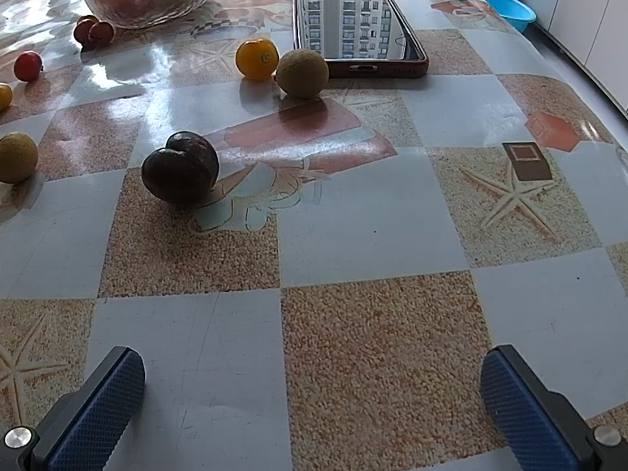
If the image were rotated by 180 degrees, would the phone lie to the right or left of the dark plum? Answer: left
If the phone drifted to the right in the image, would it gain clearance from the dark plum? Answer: yes
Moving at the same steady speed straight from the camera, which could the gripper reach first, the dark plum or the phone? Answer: the dark plum
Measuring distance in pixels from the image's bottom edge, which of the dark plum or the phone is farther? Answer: the phone
